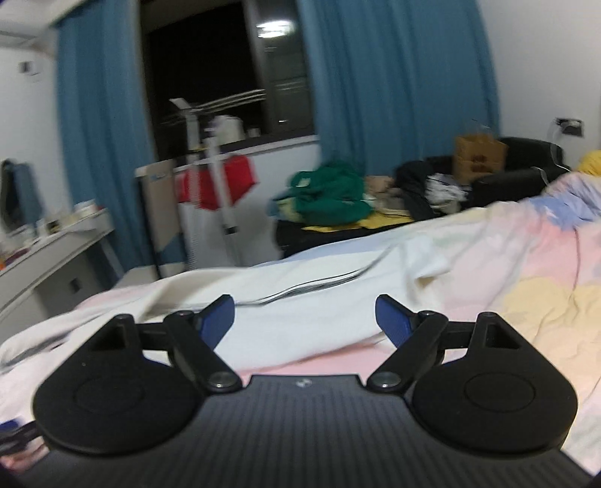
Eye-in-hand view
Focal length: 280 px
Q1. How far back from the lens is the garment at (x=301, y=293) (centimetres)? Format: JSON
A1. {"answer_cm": 50.8}

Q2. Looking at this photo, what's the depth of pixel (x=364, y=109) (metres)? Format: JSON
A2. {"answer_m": 1.581}

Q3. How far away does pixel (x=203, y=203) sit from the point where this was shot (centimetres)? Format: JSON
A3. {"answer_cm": 137.6}

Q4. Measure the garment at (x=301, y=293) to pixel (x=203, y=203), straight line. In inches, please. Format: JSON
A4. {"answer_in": 41.4}

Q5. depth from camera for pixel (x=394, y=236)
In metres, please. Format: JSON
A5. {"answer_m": 0.645}

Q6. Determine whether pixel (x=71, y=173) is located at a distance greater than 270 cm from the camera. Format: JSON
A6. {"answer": false}

